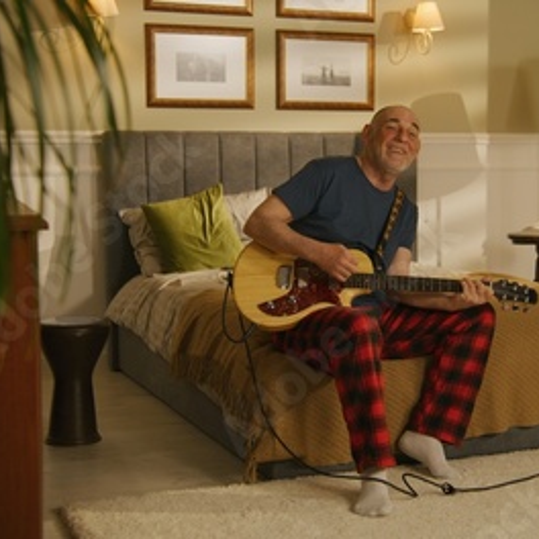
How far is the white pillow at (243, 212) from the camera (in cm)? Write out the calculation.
Edge pixels: (247, 191), (247, 241)
Real span ≈ 22.4 cm
Apparent span = 241 - 191 = 50 px
Focal length ≈ 1160 px
Distance = focal length × real span / apparent span = 1160 × 22.4 / 50 = 519.7 cm
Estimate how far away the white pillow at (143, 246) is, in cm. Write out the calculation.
Edge pixels: (128, 207), (154, 274)
Real span ≈ 31.4 cm
Apparent span = √((154 - 128)² + (274 - 207)²) = 72 px
Distance = focal length × real span / apparent span = 1160 × 31.4 / 72 = 505.9 cm
